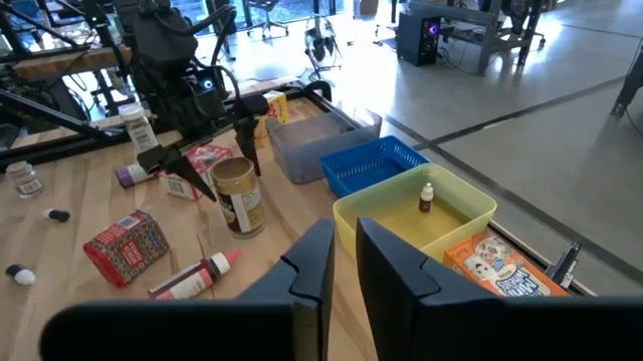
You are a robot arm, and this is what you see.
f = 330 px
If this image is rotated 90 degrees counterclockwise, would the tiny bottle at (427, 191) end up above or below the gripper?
above

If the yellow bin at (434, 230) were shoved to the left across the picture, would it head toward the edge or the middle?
the middle

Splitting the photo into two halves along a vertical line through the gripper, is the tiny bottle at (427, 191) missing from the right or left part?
left

